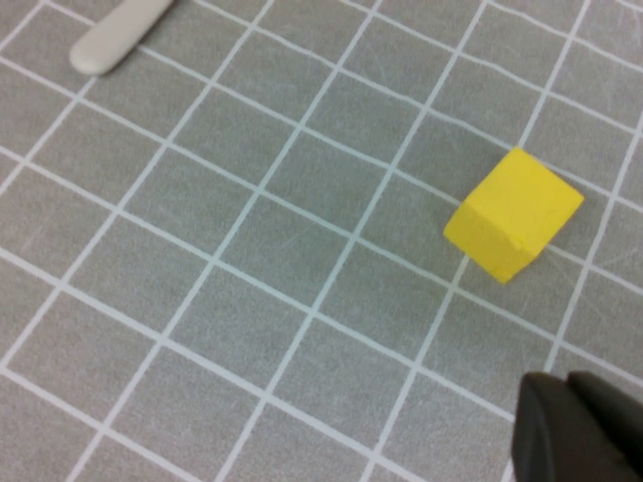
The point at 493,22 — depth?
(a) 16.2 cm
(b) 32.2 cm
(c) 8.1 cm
b

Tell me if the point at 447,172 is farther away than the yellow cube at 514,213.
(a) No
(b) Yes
b

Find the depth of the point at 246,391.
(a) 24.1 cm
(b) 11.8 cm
a

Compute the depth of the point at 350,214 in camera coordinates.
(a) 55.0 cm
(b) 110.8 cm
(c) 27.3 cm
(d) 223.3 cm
c

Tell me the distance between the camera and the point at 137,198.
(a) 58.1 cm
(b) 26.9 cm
b

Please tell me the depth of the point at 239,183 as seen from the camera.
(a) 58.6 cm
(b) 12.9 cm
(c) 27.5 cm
c

